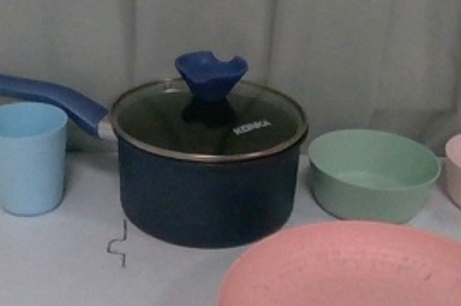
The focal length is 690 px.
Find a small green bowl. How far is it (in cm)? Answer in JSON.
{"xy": [395, 164], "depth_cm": 65.8}
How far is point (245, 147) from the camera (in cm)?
53.4
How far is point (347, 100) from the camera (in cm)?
67.2
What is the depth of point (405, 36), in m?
0.64
